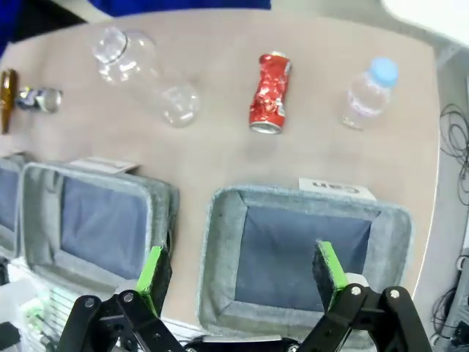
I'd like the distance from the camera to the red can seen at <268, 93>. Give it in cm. 38.8 cm.
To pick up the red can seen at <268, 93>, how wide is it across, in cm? 4.6 cm.
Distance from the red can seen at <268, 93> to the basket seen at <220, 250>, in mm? 254 mm.
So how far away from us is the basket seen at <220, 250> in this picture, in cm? 40.9 cm.
